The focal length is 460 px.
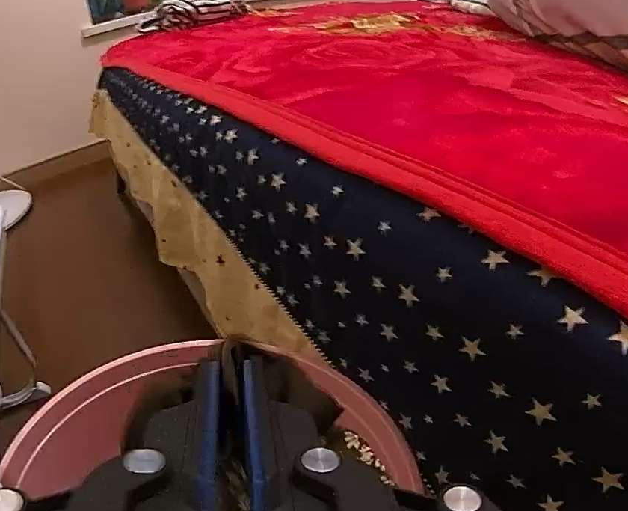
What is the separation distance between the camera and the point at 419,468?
233 mm

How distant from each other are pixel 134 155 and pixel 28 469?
1.947ft

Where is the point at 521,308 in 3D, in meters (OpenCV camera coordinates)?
(0.078, 0.019, 0.158)

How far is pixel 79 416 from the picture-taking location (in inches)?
10.64

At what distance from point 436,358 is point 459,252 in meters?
0.052

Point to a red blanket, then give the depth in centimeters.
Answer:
[510,123], 23.7 centimeters

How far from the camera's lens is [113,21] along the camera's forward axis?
1364 mm

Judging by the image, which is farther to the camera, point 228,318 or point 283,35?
point 283,35

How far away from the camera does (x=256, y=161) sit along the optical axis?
30.9 cm

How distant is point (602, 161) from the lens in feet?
0.623

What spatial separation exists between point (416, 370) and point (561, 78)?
0.295 metres

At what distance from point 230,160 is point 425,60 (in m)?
0.203

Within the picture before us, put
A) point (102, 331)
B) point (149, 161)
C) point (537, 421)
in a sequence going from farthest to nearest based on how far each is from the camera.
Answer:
point (102, 331) > point (149, 161) > point (537, 421)

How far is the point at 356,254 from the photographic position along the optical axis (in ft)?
0.764

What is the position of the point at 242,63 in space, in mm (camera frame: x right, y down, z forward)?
(-69, -203, 453)

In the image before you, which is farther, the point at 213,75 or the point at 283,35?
the point at 283,35

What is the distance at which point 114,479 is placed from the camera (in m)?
0.066

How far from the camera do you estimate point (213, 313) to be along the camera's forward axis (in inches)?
19.61
